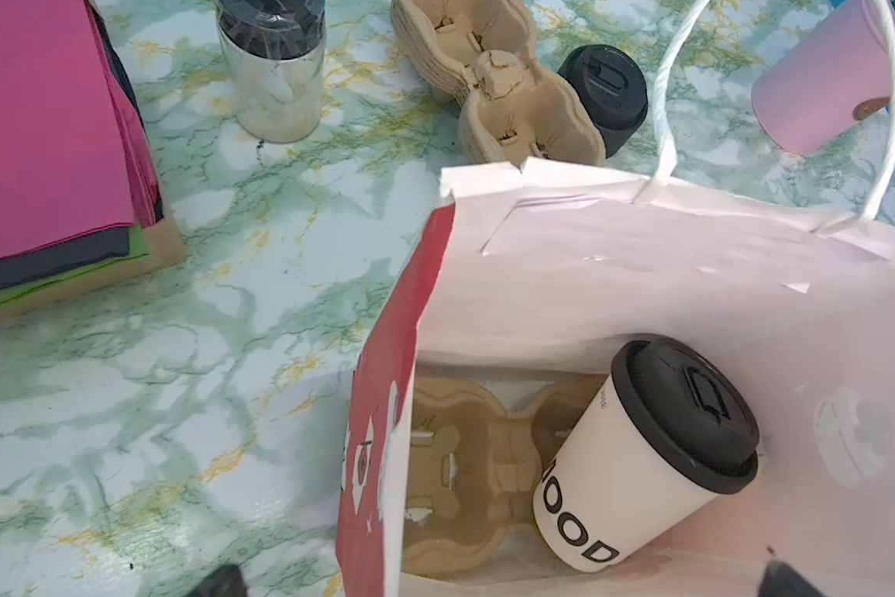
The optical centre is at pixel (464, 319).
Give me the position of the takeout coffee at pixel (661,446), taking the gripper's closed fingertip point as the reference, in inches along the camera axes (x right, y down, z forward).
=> (3.0, 0.7, 6.0)
